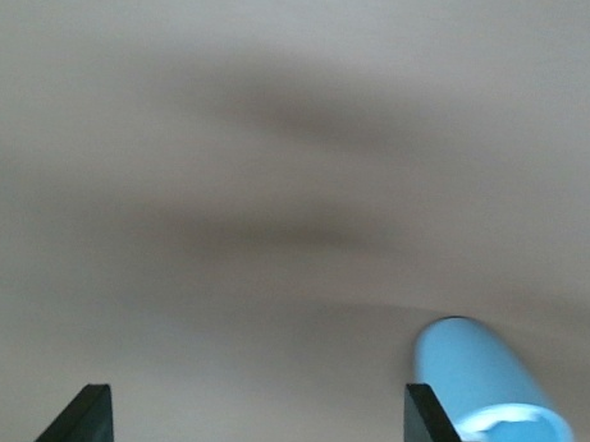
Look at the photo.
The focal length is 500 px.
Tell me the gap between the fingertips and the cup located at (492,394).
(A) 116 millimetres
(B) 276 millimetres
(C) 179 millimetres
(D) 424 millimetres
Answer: C
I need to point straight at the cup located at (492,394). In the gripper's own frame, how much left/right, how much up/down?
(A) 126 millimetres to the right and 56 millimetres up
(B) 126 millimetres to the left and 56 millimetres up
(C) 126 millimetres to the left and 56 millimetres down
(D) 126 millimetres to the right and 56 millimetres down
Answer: D
